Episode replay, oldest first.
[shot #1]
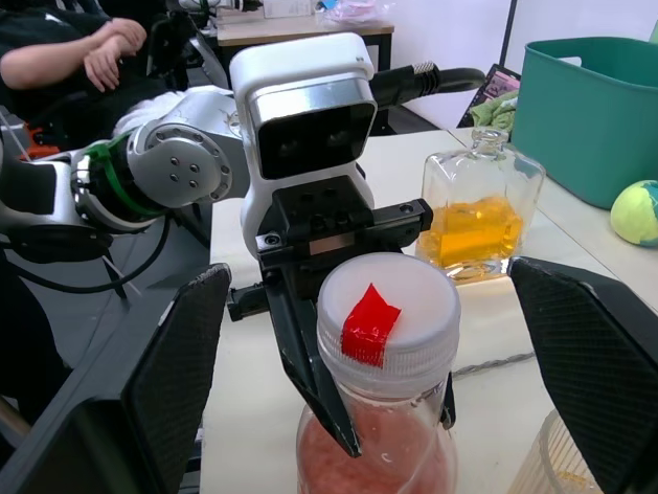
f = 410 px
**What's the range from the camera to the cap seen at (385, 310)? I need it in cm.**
9.9 centimetres

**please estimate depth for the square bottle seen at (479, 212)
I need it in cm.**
36.3 centimetres

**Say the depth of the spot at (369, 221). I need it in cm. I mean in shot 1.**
16.2 centimetres

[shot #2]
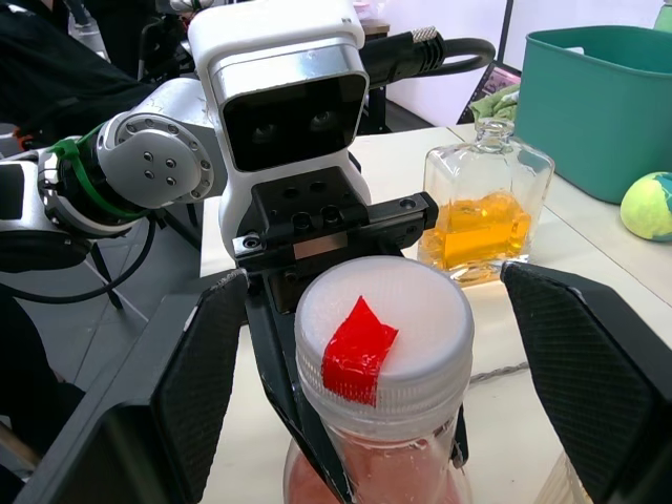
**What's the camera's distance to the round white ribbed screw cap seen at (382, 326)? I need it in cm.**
8.0 centimetres

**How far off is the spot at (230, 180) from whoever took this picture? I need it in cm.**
14.4 centimetres

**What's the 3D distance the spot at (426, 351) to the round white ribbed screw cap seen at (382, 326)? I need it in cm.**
1.0 centimetres

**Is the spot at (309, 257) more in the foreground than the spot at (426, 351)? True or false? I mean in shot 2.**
false

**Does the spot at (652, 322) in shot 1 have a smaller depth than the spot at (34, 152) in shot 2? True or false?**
true

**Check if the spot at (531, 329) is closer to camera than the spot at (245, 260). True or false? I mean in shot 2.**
true

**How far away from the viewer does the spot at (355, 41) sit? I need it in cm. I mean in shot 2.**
11.0 centimetres

